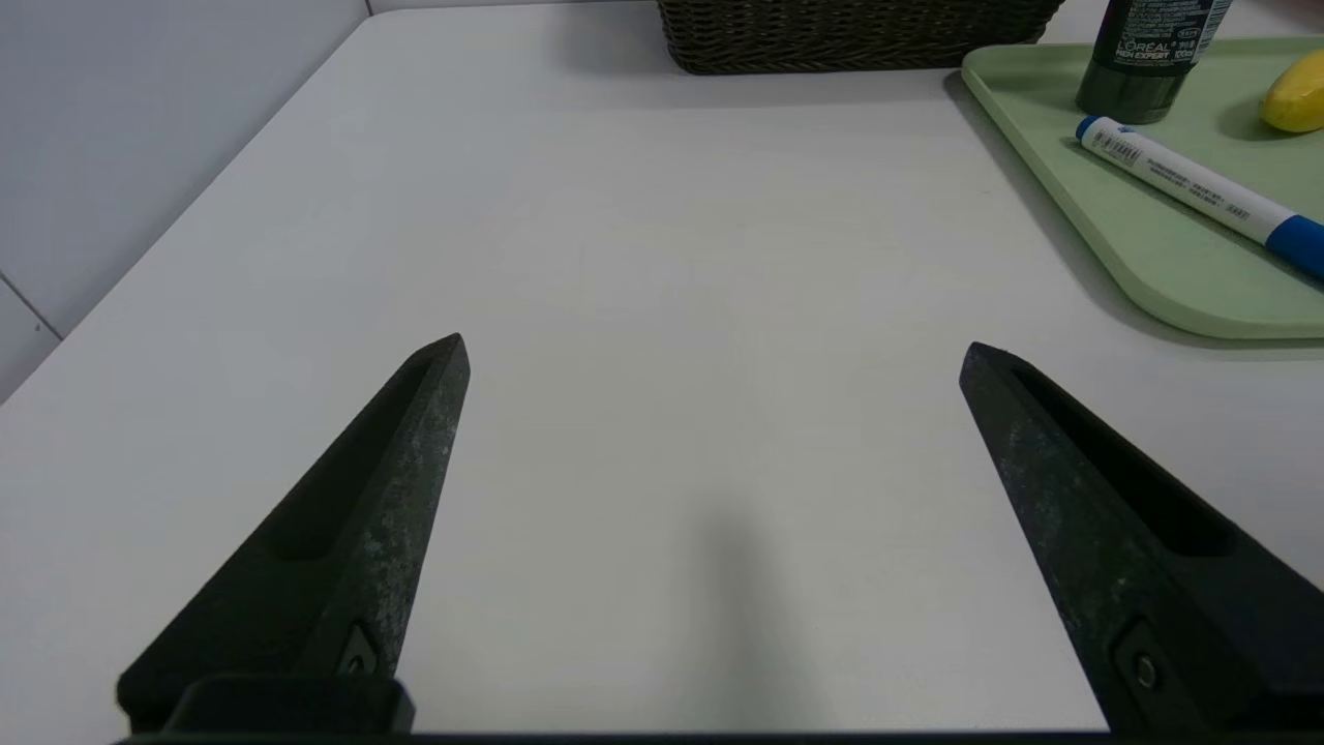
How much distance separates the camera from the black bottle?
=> 0.337 meters
